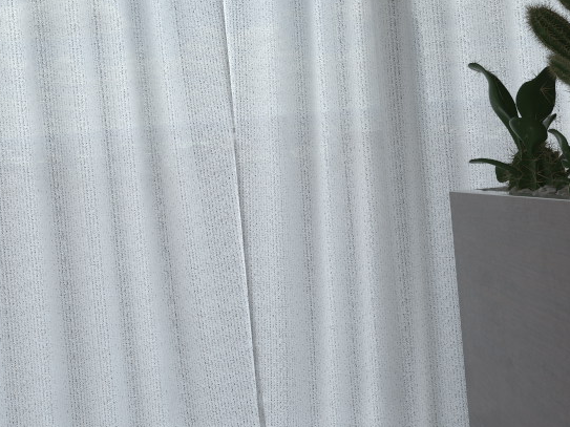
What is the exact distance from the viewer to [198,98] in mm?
2254

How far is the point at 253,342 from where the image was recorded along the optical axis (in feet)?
7.48

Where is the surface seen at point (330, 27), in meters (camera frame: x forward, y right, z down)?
(2.27, 0.11, -0.46)

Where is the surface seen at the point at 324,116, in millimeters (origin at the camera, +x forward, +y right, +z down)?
(2303, 99, -241)

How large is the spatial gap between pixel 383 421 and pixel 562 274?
4.58 ft

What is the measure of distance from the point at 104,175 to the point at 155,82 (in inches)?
10.2

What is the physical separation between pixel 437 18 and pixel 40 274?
45.8 inches

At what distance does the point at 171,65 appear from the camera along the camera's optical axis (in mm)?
2266

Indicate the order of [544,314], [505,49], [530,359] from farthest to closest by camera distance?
[505,49], [530,359], [544,314]

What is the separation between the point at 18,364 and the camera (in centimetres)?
226

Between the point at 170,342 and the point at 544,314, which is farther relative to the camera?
the point at 170,342

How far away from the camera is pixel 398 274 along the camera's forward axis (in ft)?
7.43

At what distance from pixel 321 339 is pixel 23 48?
1026mm

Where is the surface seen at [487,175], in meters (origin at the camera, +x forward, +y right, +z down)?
(2.30, 0.50, -0.09)

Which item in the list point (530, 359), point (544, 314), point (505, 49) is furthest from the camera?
point (505, 49)

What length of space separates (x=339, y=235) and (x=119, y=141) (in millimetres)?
588

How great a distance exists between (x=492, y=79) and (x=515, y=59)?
1.02 meters

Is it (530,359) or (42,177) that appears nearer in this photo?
(530,359)

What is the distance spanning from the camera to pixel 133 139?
228cm

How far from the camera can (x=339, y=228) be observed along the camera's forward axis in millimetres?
2287

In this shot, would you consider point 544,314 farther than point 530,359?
No

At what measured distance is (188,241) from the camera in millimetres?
2294

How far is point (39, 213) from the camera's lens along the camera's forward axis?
228 cm
